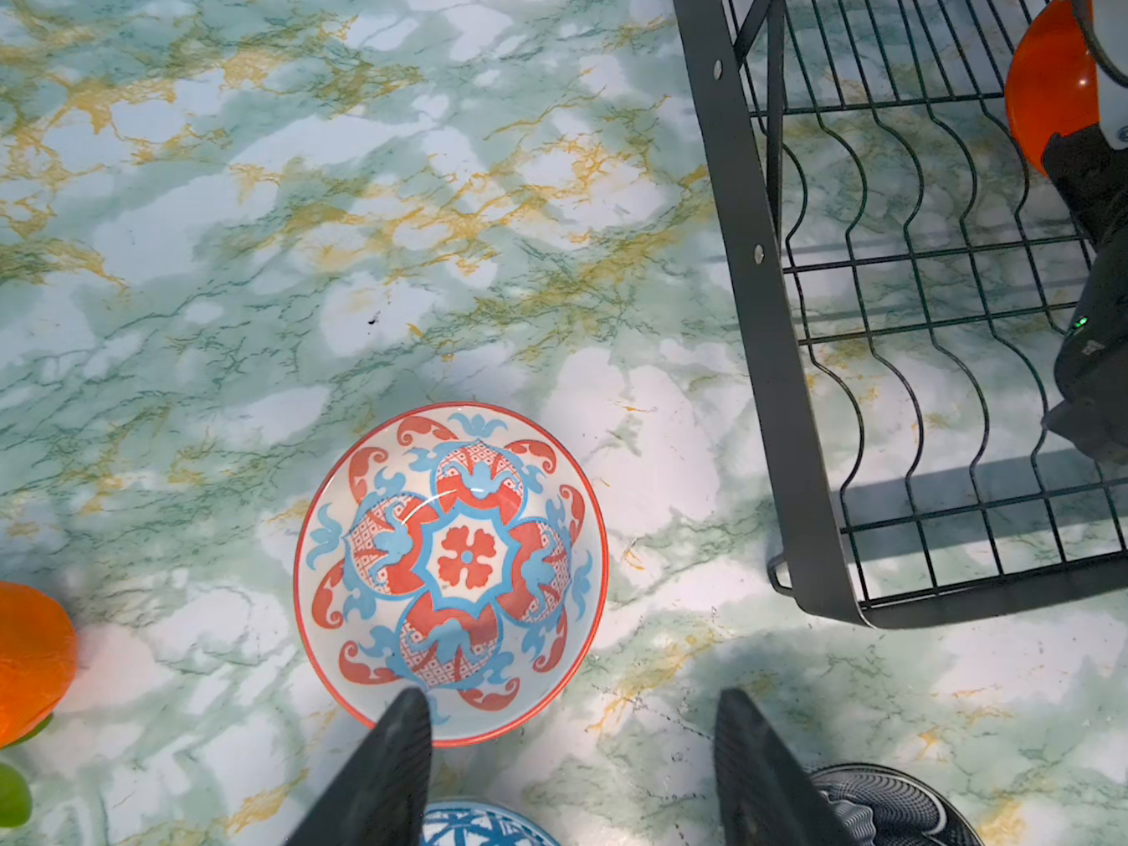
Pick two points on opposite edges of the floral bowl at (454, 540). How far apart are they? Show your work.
Actual size ≈ 12.3 cm
Opposite edges: (303, 527), (599, 616)
Size in pixels = √((599 − 303)² + (616 − 527)²) = 309 px
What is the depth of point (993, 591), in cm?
27.0
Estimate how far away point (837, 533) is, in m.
0.222
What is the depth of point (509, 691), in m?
0.228
